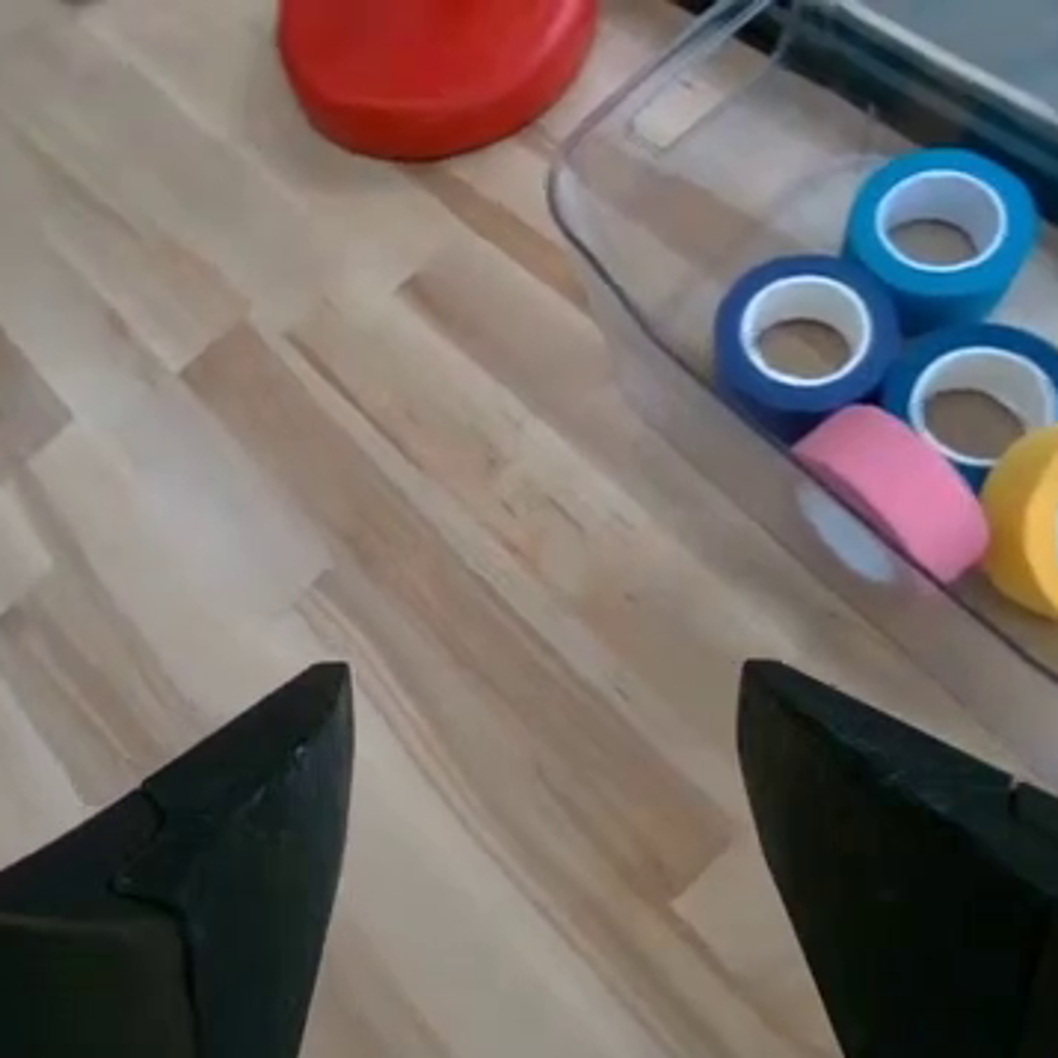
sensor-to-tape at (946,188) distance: 340 millimeters
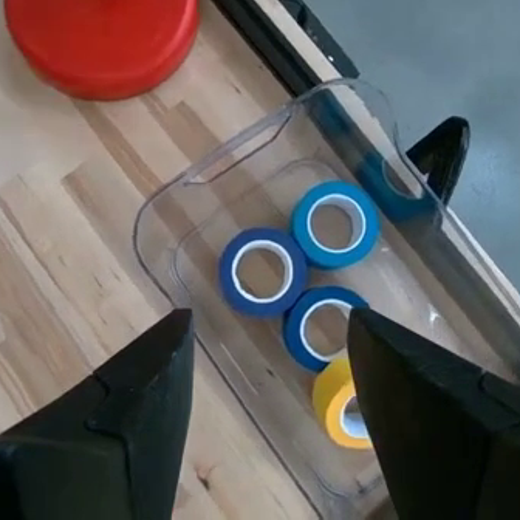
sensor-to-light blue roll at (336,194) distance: 358 millimeters
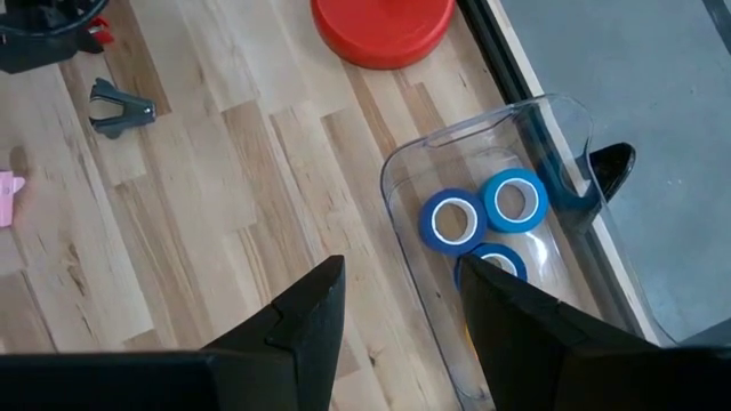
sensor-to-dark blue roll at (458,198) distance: 344 millimeters
